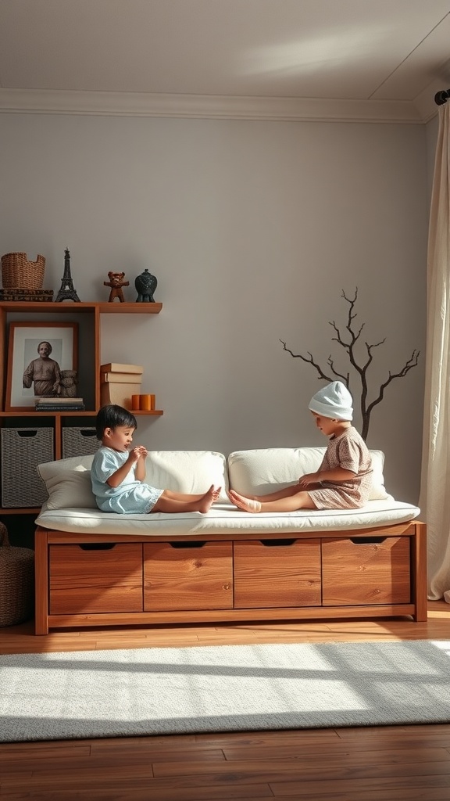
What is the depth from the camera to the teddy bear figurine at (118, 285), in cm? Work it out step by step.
Opposite edges: (111, 271), (111, 302)
Physical size across the line of sight ≈ 16.3 cm
Apparent size = 302 - 271 = 31 px
Focal length ≈ 810 px
Depth = focal length · physical size / apparent size = 810 · 16.3 / 31 = 425.9 cm
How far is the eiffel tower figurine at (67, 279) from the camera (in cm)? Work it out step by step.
Opposite edges: (67, 248), (67, 301)
Physical size across the line of sight ≈ 27.3 cm
Apparent size = 301 - 248 = 53 px
Depth = focal length · physical size / apparent size = 810 · 27.3 / 53 = 417.2 cm
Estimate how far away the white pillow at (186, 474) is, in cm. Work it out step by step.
Opposite edges: (145, 461), (227, 480)
Physical size across the line of sight ≈ 39.0 cm
Apparent size = √((227 - 145)² + (480 - 461)²) = 84 px
Depth = focal length · physical size / apparent size = 810 · 39.0 / 84 = 376.1 cm
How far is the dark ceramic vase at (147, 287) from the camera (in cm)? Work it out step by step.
Opposite edges: (146, 269), (146, 302)
Physical size across the line of sight ≈ 17.6 cm
Apparent size = 302 - 269 = 33 px
Depth = focal length · physical size / apparent size = 810 · 17.6 / 33 = 432.0 cm
